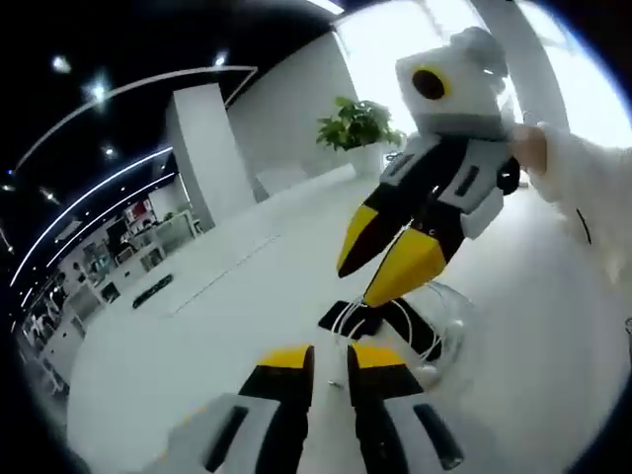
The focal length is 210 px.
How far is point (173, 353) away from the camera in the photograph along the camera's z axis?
0.585 ft

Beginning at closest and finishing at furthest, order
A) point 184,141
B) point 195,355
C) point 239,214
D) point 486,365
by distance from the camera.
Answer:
1. point 486,365
2. point 195,355
3. point 239,214
4. point 184,141

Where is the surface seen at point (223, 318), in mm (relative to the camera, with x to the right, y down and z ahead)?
(-125, 84, 221)

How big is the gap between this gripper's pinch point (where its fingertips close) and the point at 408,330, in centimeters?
6.7

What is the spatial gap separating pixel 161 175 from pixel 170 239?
358.2cm

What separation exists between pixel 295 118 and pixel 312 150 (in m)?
0.496

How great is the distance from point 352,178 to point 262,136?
251.7 centimetres

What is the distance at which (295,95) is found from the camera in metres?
2.075

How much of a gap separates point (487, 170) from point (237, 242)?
51.9 cm

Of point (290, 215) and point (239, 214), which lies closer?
point (290, 215)

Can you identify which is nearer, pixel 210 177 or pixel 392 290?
pixel 392 290

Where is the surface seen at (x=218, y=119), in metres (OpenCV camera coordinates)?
(-1.406, -1.690, 2.065)

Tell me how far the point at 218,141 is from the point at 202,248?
91.18 inches

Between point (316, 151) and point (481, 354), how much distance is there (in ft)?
8.675

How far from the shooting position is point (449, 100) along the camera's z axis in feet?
0.278

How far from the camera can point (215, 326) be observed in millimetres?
210

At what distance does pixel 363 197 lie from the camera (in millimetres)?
502

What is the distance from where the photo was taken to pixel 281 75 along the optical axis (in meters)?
1.976

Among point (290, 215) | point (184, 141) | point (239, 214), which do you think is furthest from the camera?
point (184, 141)

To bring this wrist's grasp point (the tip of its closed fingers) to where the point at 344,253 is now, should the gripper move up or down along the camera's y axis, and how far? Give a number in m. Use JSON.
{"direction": "up", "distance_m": 0.048}

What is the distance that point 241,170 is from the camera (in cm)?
249.8

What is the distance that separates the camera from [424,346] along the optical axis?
12.3cm

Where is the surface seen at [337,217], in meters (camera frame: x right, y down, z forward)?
(0.023, -0.064, 0.422)

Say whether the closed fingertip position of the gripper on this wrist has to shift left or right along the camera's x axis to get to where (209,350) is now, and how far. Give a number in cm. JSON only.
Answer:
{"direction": "left", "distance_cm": 12.0}

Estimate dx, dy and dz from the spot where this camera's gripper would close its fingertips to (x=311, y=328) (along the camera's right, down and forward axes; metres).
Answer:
(-0.010, 0.019, 0.050)

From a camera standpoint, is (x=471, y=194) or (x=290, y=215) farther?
(x=290, y=215)

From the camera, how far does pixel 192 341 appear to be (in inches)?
7.63
